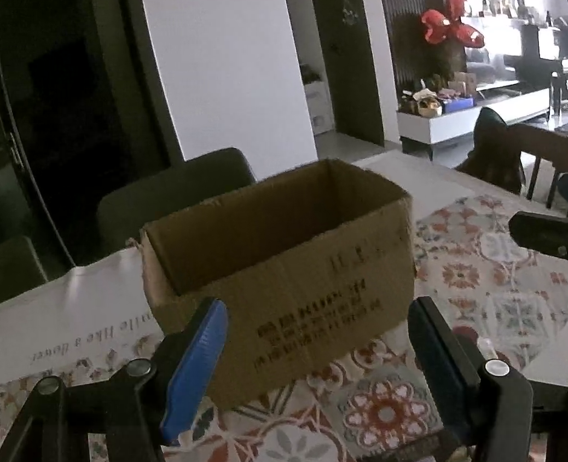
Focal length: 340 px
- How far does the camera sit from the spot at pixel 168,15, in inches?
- 42.7in.
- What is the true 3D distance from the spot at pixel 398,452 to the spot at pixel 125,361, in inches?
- 13.5in.
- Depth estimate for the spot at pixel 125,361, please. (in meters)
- 0.384m.
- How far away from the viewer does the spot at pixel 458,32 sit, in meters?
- 2.060m.
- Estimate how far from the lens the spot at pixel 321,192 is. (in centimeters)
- 40.1cm.
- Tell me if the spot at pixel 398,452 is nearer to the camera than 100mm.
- No.
